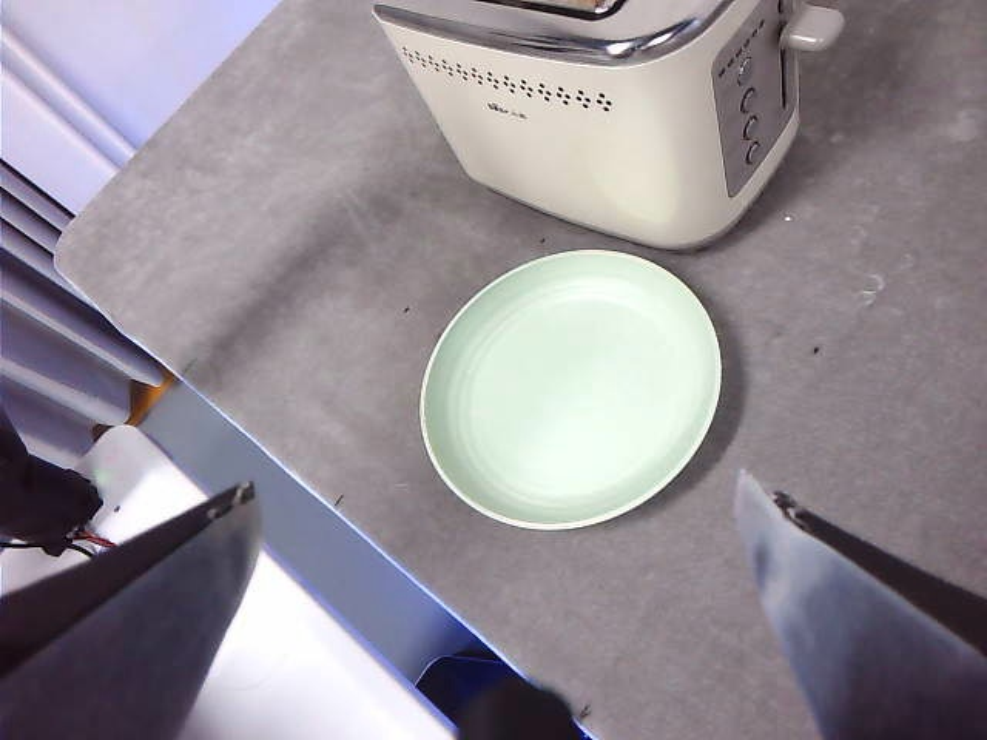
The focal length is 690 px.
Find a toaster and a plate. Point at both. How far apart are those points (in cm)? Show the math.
Toaster: pixel (639, 119), depth ≈ 37.2 cm
Plate: pixel (571, 386), depth ≈ 46.1 cm
Difference in the image plane ≈ 14.8 cm
Depth difference = 46.1 - 37.2 = 8.9 cm
Straight-line distance = sqrt(difference in the image plane^2 + depth difference^2) = sqrt(14.8^2 + 8.9^2) = 17.3 cm
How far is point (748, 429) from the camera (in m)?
0.41
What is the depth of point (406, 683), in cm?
41.9
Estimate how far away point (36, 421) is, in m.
1.56
